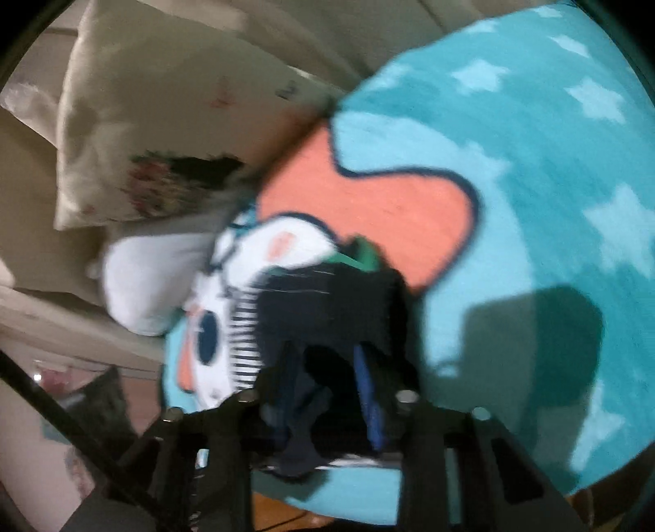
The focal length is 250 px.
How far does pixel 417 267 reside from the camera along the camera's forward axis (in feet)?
0.496

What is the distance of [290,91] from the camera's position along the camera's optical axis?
21.3 cm

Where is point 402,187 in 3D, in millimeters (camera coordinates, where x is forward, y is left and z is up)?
(169, -59, 70)

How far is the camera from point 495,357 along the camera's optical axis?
4.08 inches

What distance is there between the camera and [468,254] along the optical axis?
0.129 m

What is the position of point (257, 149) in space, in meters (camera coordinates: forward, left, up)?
(0.267, 0.079, 0.159)

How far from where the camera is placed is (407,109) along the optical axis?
0.175m

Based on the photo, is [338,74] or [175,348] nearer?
[338,74]

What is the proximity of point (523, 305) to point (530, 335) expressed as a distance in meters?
0.016

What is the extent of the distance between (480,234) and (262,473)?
28.9 cm

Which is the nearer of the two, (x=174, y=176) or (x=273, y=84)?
(x=273, y=84)

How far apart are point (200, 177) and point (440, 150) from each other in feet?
0.858

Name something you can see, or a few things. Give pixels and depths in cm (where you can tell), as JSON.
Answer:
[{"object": "blanket", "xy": [532, 205], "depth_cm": 10.1}, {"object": "dark cloth", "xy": [328, 311]}]

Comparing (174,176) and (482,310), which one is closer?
(482,310)

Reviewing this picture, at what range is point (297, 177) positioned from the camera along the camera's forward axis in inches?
10.22

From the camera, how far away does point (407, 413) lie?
0.069 metres

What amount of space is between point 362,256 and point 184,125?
21.4cm

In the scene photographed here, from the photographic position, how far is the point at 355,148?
209 millimetres
